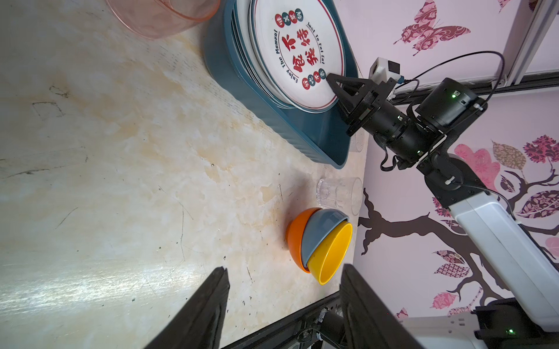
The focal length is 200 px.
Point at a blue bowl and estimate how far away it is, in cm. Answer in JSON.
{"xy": [327, 218], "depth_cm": 33.3}
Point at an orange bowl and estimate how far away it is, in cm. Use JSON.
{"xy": [295, 228], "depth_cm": 35.3}
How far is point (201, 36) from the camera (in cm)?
23.5
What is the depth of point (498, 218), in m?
0.270
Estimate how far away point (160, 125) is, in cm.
20.6
